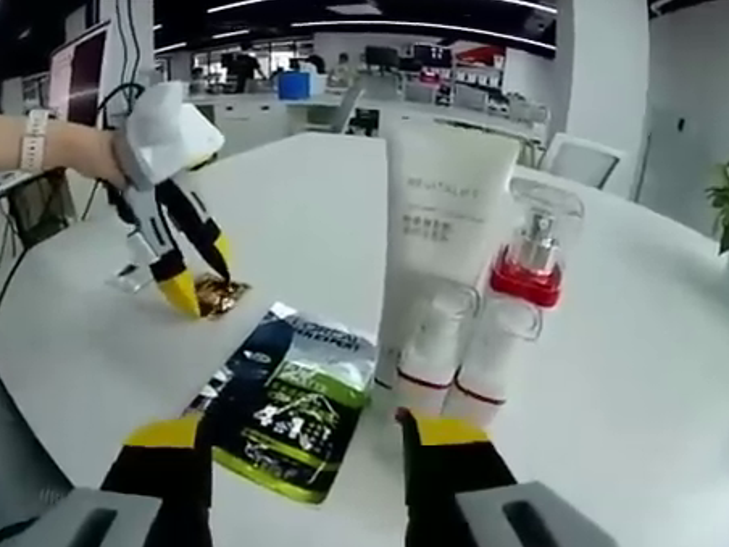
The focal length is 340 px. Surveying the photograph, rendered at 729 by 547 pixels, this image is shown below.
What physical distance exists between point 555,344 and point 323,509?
0.851 feet

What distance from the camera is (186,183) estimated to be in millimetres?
294

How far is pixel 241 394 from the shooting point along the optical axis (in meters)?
0.22

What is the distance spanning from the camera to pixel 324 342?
10.99 inches

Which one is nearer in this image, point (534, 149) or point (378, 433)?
point (378, 433)

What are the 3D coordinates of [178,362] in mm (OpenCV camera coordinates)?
(-148, 74, 240)

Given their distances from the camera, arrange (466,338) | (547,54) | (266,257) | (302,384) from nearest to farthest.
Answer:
1. (466,338)
2. (302,384)
3. (266,257)
4. (547,54)

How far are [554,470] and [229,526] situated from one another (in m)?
0.21

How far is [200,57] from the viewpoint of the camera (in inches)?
169.97

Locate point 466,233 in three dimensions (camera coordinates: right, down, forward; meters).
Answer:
(0.047, -0.018, 0.149)

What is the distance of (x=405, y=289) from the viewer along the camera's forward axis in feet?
0.56

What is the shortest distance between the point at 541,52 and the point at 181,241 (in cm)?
570.5

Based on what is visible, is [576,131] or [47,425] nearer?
[47,425]

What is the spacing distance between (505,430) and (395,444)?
84mm

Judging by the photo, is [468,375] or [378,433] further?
[378,433]

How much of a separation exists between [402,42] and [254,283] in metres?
5.45

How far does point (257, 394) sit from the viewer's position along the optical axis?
224mm

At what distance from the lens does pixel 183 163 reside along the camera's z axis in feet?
0.73

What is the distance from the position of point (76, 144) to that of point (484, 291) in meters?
0.31

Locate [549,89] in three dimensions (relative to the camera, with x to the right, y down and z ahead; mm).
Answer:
(2854, -2623, 3963)

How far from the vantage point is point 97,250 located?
373 mm

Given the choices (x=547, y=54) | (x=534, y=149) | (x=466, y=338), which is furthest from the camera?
(x=547, y=54)

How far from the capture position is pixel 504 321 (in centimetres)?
13.5
